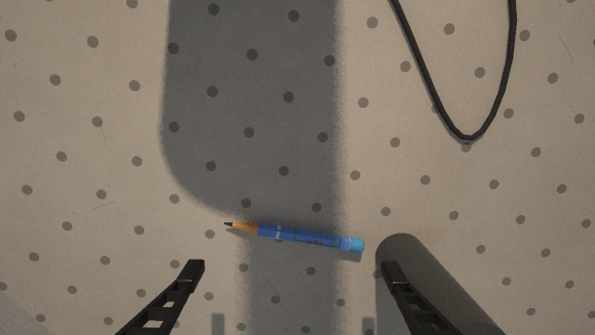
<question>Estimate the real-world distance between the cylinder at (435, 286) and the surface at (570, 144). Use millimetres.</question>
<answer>141</answer>
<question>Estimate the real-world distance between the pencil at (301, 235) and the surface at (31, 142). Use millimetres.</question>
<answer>178</answer>
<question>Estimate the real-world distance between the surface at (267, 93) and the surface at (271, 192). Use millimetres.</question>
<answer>63</answer>
